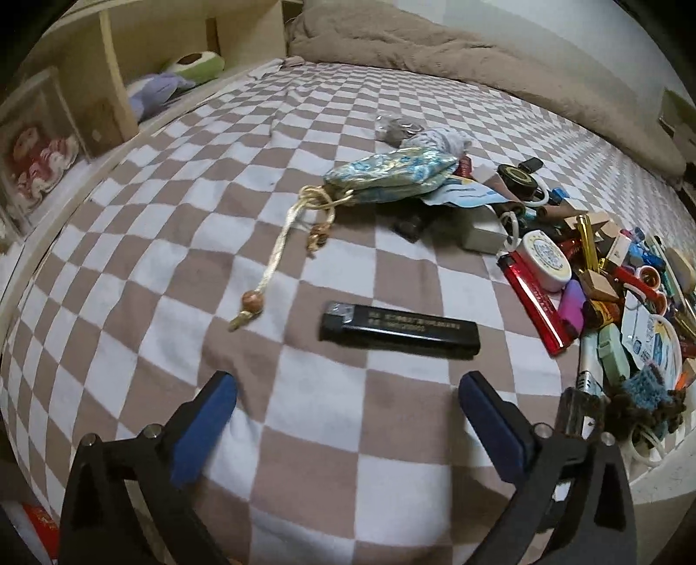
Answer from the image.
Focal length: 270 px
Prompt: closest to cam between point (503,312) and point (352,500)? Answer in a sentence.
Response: In the comparison between point (503,312) and point (352,500), the closer to the camera is point (352,500).

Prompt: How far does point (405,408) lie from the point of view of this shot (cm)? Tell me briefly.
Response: The camera is separated from point (405,408) by 10.6 centimeters.

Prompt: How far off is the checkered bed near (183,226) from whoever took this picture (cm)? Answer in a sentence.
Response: The distance between the camera and the checkered bed near (183,226) comes out to 16.1 centimeters.

